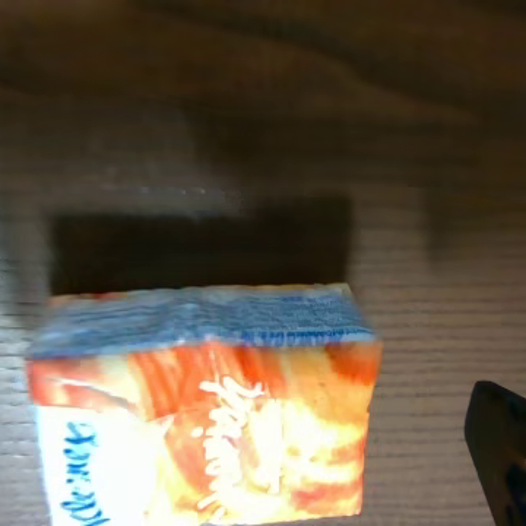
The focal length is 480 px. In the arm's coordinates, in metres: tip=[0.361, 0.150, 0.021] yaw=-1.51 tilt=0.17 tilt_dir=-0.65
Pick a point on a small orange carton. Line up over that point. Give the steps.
Small orange carton: pixel (208, 402)
Where the gripper would land: (214, 429)
Gap right in the image: about -0.002 m
Gap up in the image: about 0.006 m
Image right, in the arm's axes = (cos(yaw), sin(yaw)) = (cos(-1.51), sin(-1.51)) = (0.061, -0.998)
Image up, in the arm's axes = (-sin(yaw), cos(yaw)) = (0.998, 0.061)
Move = gap right * image right + gap up * image up = -0.002 * (0.061, -0.998) + 0.006 * (0.998, 0.061) = (0.006, 0.002) m
Goal = tip + move = (0.361, 0.150) + (0.006, 0.002) = (0.367, 0.152) m
Length of the move = sqrt(0.006^2 + 0.002^2) = 0.006 m
Already lined up (within 0.02 m)? 0.006 < 0.02, so yes
